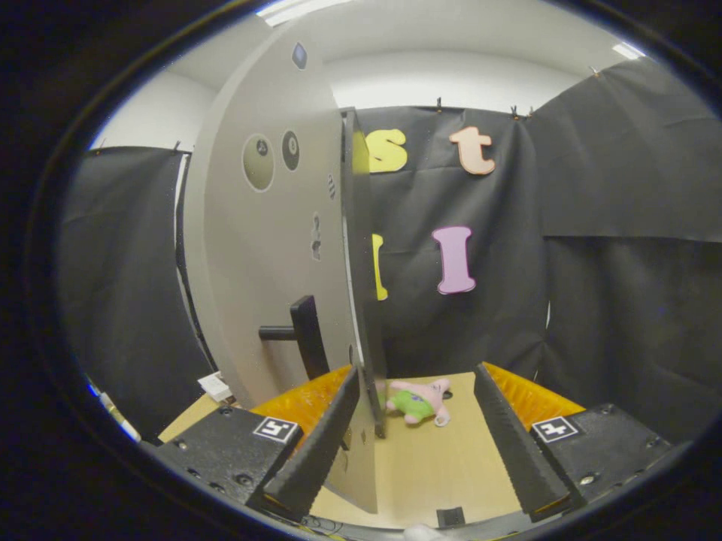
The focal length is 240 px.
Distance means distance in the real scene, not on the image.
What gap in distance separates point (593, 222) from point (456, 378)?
2.997ft

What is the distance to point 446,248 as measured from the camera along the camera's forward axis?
0.928 metres

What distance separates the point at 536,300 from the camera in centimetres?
85.6

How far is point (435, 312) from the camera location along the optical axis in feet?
3.184

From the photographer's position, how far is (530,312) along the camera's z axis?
0.870 meters

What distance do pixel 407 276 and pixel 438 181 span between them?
47.6 centimetres

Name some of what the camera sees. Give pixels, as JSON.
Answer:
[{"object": "desk", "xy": [435, 466]}]

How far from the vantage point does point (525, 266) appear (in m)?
0.858

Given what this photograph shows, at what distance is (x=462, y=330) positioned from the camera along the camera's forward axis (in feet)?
3.153

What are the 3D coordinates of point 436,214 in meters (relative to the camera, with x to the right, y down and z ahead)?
(0.298, -0.263, 0.922)

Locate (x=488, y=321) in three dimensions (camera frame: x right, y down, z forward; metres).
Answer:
(0.547, 0.259, 0.931)

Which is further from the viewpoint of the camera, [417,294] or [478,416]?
[417,294]

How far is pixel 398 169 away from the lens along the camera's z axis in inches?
36.46

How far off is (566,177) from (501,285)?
607 mm

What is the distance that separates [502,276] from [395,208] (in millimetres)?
557

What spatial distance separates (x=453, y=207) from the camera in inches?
35.72

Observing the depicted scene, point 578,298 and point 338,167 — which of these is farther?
point 578,298

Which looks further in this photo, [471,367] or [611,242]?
[471,367]
